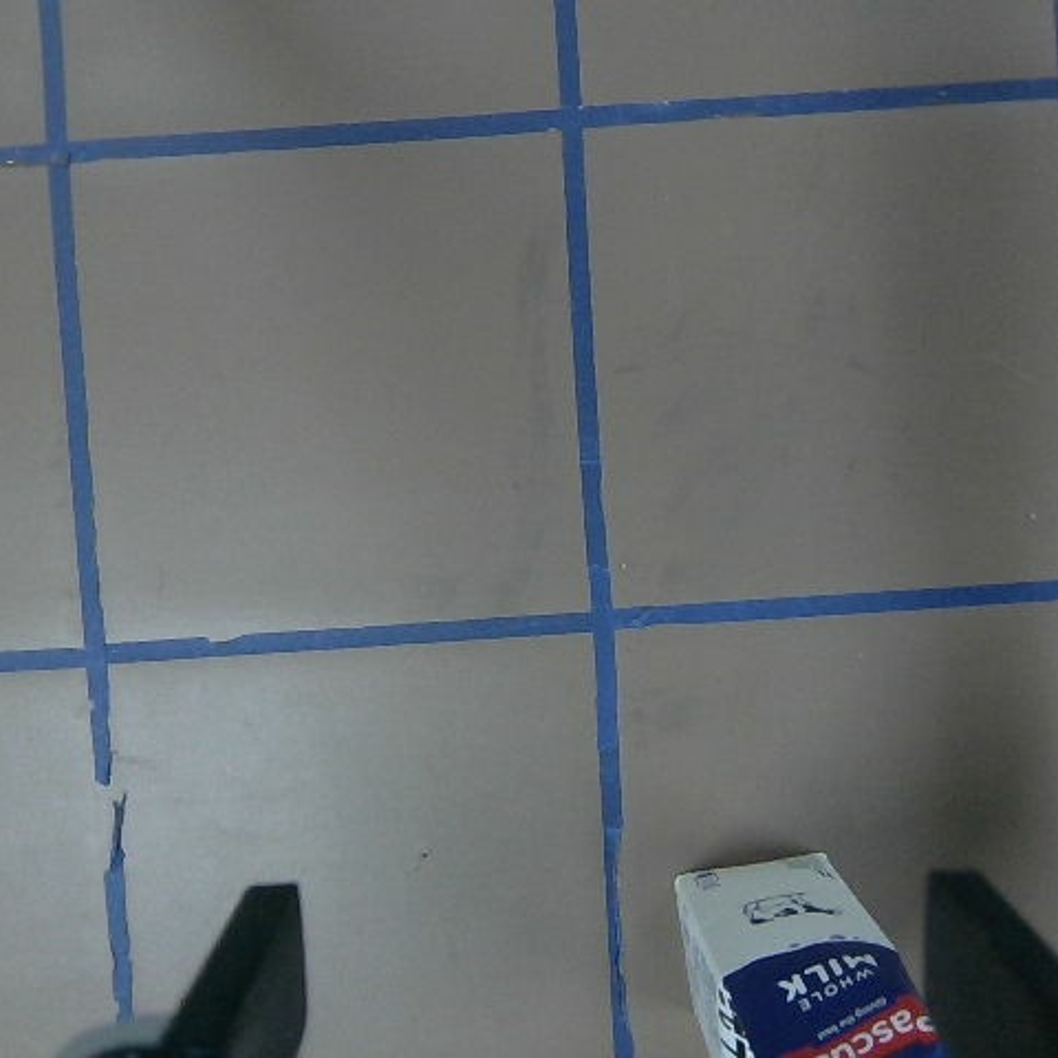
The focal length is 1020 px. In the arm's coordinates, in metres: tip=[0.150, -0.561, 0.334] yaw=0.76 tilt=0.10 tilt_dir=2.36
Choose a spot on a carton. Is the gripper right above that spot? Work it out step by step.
Carton: at (799, 975)
Spot straight below the gripper: (562, 655)
Error right in the image: about 0.083 m
Error up in the image: about -0.107 m
Image right, in the arm's axes = (cos(yaw), sin(yaw)) = (cos(0.76), sin(0.76)) = (0.725, 0.689)
Image up, in the arm's axes = (-sin(yaw), cos(yaw)) = (-0.689, 0.725)
Move = error right * image right + error up * image up = 0.083 * (0.725, 0.689) + (-0.107) * (-0.689, 0.725) = (0.134, -0.020) m
New position = tip + move = (0.150, -0.561) + (0.134, -0.020) = (0.284, -0.581) m
Distance to move = sqrt(0.134^2 + (-0.020)^2) = 0.135 m
Lined up (within 0.02 m)? 0.135 >= 0.02, so no
